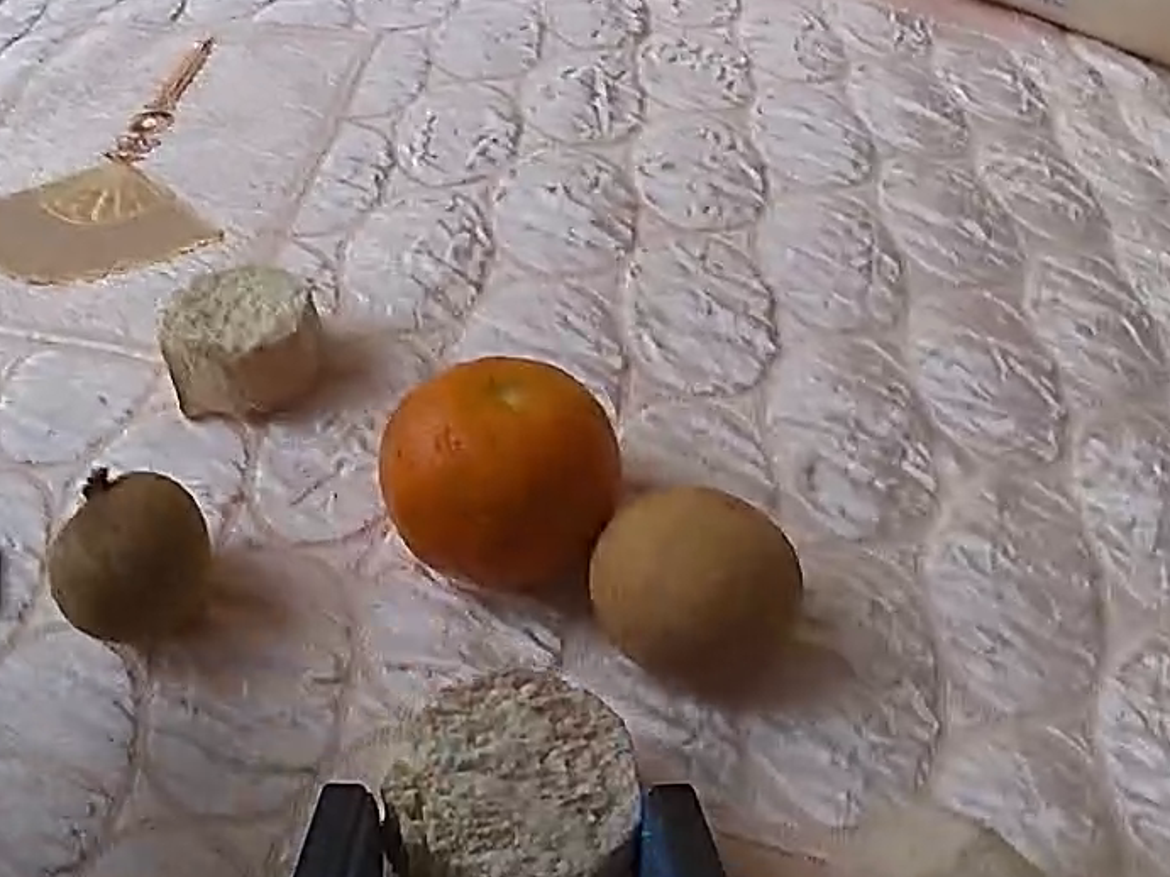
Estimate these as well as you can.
Prompt: Suppose the brown fruit at <691, 571> was accidentally set down in the pale crumbly round chunk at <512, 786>'s spot. To return it, should it go right or left in this view?
Response: right

Prompt: If the brown fruit at <691, 571> is going to bump into the orange at <502, 457> by moving sideways, it has to move which way in the picture, left or right?
Response: left

